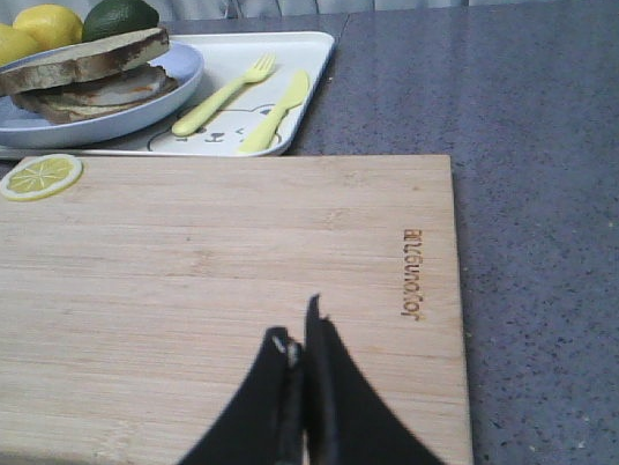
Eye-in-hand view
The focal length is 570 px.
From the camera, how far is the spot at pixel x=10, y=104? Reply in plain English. The camera sees the spot at pixel x=10, y=104 at a depth of 54.8 centimeters.
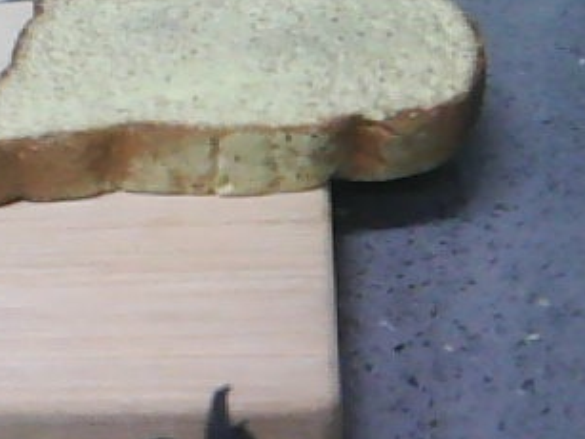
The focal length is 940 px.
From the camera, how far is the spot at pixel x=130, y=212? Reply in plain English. The camera sees the spot at pixel x=130, y=212 at a depth of 24.5 centimeters.
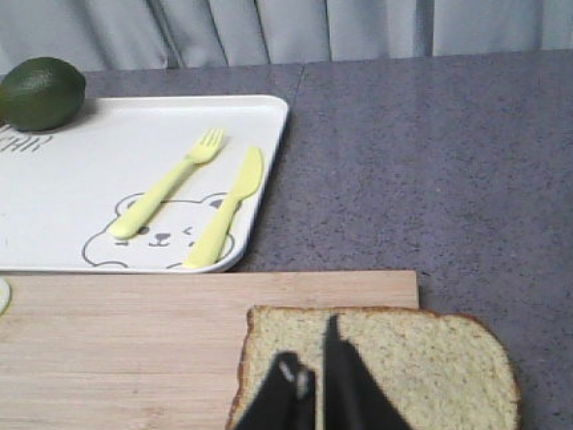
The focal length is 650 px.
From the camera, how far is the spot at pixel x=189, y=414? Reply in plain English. The camera sees the spot at pixel x=189, y=414 at a depth of 35.1 centimeters.
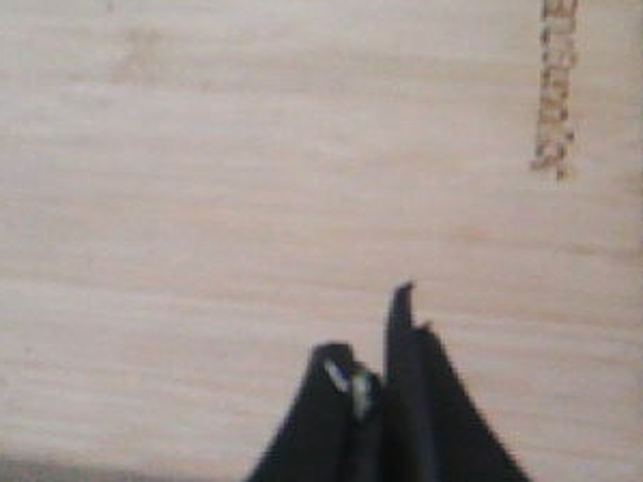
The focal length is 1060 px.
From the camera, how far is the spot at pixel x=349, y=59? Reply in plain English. The camera sees the spot at pixel x=349, y=59 at a depth of 29.3 centimeters.
